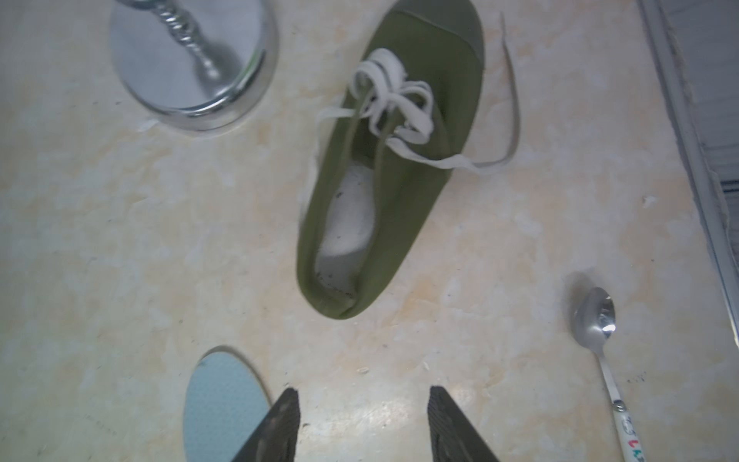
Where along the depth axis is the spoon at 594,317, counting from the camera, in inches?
I'd estimate 8.3 in.
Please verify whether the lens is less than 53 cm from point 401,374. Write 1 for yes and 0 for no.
1
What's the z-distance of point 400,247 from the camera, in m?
I'd estimate 0.191 m.
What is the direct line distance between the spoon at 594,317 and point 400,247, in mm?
It's about 171 mm.
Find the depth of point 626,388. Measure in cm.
I'd estimate 21.9 cm.
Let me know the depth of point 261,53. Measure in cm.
The camera is 22.3 cm from point 261,53.
